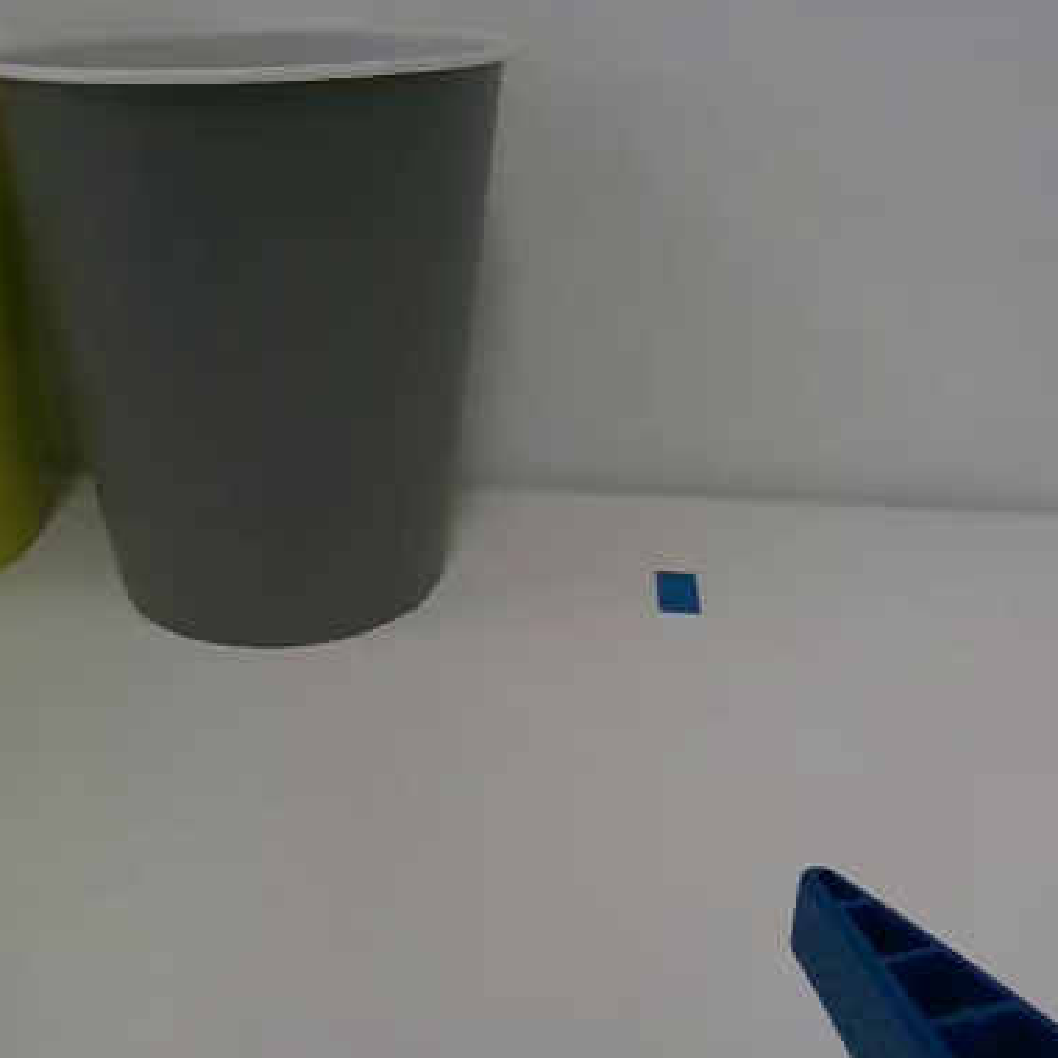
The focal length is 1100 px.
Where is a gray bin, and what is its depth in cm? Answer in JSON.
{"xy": [254, 346], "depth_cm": 39.8}
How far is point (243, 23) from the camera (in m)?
0.517
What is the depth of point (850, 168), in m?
0.516
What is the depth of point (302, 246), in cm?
37.8
